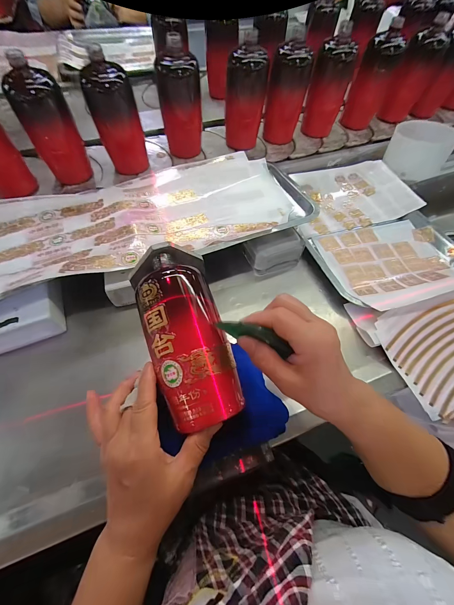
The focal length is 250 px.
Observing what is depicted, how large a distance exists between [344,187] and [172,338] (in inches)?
21.43

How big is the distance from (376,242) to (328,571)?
0.489 meters

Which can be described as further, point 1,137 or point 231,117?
point 231,117

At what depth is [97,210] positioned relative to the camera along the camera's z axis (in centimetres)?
43.7

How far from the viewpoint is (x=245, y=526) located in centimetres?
28.0

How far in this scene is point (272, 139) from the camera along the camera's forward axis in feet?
2.003

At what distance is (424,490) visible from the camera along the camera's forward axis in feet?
0.714

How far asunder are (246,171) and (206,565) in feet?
1.862

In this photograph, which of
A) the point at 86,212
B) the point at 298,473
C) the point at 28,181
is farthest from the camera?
the point at 28,181

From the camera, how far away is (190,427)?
0.242 m

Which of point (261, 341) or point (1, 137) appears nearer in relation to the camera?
point (261, 341)

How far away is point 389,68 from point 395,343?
629 millimetres

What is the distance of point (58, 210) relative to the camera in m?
0.440

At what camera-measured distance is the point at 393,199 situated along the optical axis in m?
0.539

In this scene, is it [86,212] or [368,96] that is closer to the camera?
[86,212]

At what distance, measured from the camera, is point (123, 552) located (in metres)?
0.201

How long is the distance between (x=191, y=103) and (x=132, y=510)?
2.060ft

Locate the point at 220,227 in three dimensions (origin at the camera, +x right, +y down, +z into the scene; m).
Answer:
(-0.010, -0.128, 0.431)

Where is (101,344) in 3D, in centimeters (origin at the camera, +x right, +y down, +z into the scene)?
(-19.2, 6.4, 38.6)

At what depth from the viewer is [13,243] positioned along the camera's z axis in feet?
1.309

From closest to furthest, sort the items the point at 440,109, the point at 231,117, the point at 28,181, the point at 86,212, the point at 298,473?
the point at 298,473 → the point at 86,212 → the point at 28,181 → the point at 231,117 → the point at 440,109

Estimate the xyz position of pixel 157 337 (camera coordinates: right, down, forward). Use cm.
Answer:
(-6.8, 3.5, 24.7)
